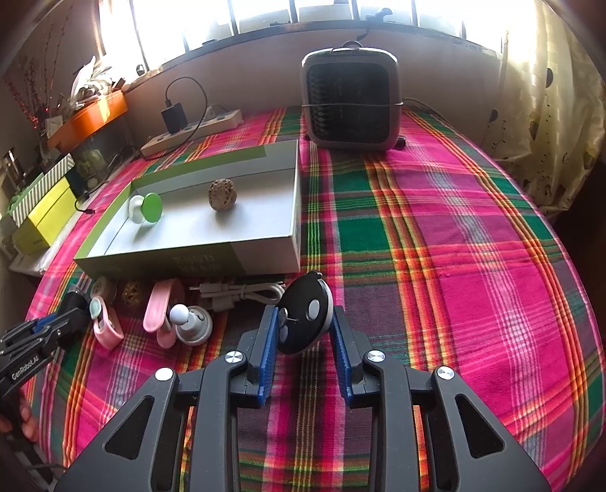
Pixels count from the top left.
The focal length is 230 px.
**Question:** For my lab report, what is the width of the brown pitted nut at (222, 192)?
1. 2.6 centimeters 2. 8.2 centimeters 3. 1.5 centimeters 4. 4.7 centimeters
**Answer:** 1

